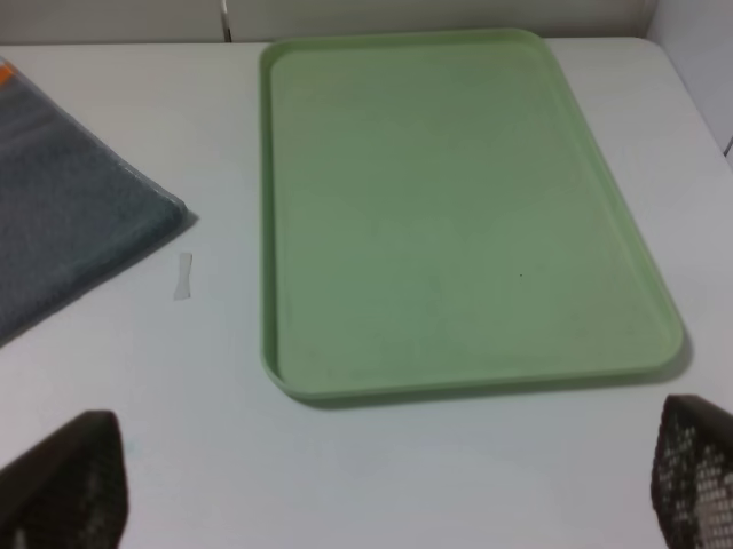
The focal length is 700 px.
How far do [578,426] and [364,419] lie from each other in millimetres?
127

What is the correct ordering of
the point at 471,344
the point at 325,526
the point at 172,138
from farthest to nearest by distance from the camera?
the point at 172,138
the point at 471,344
the point at 325,526

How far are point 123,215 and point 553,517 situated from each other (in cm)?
34.6

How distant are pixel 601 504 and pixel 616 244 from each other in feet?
0.646

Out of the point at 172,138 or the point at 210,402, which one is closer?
the point at 210,402

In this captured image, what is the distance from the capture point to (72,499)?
0.090 meters

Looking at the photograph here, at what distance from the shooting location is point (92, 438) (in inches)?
3.80

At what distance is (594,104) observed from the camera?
1.976 ft

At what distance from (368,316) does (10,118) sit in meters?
0.333

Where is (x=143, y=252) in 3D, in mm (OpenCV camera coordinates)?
(-156, -17, 487)

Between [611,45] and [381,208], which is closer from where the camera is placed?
[381,208]

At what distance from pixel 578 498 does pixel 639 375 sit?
0.310 ft

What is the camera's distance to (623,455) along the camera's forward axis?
1.328 feet

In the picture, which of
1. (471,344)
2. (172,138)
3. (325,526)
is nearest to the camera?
(325,526)

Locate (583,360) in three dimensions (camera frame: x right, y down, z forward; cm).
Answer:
(13.6, 5.4, 44.4)

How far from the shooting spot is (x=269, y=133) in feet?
1.860

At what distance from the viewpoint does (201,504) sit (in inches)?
14.93

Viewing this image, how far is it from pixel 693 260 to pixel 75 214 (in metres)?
0.439

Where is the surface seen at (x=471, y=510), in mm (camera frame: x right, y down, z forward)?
(56, 128, 382)

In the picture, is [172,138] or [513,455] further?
[172,138]

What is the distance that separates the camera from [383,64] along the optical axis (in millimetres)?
626

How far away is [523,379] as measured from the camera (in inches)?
16.98

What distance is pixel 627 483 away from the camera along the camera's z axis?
1.296 feet
